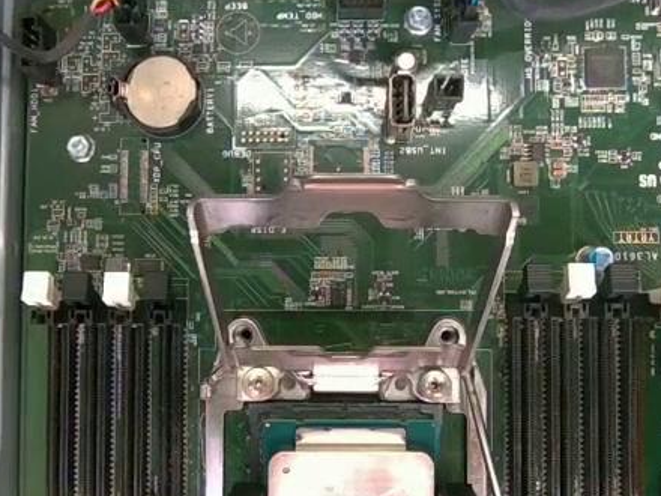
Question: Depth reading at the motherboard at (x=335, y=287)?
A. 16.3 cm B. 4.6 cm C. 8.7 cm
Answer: A

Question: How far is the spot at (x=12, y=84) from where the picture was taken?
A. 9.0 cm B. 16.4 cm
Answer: B

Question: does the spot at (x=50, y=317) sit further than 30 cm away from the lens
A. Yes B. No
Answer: B

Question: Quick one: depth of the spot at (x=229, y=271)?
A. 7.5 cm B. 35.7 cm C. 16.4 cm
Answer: C

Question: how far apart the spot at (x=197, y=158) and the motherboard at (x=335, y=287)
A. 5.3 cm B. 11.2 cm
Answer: A

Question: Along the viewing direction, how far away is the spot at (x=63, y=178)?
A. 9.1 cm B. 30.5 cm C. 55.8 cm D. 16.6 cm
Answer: D

